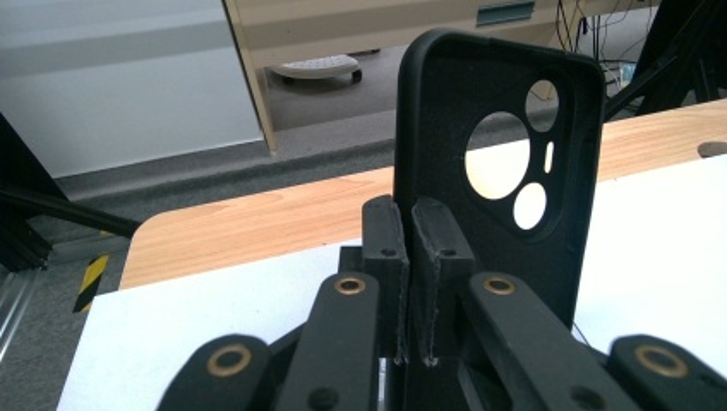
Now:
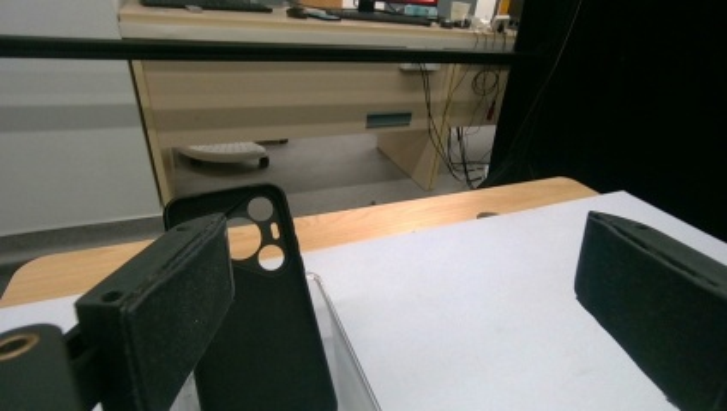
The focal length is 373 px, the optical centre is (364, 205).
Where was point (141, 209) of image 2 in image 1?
[242, 134]
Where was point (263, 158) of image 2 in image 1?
[355, 71]
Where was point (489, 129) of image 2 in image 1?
[640, 14]
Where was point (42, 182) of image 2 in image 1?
[153, 111]
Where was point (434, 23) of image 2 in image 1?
out of view
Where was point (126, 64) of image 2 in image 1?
out of view
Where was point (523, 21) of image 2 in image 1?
out of view
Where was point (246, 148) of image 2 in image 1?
[337, 61]
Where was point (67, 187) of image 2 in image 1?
[175, 115]
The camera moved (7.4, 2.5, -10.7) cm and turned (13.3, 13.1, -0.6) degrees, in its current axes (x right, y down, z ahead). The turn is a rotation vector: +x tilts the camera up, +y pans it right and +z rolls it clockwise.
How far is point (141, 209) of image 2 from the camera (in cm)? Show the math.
Same point in image 1: (242, 134)
Lens distortion: small
Corrected for the turn = (242, 134) rotated by (-13.3, -13.1, 0.6) degrees = (142, 217)
Disparity in y = 217 - 209 = 8 px, too small to triangulate
Depth ≈ 133.9 cm
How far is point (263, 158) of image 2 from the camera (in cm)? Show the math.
Same point in image 1: (355, 71)
Lens distortion: small
Corrected for the turn = (355, 71) rotated by (-13.3, -13.1, 0.6) degrees = (271, 160)
Disparity in x = 271 - 263 = 8 px, too small to triangulate
Depth ≈ 193.9 cm
